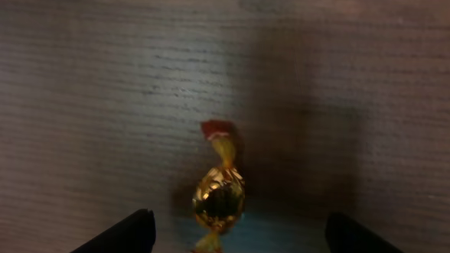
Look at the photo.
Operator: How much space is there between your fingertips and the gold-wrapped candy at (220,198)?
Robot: roughly 0.013 metres
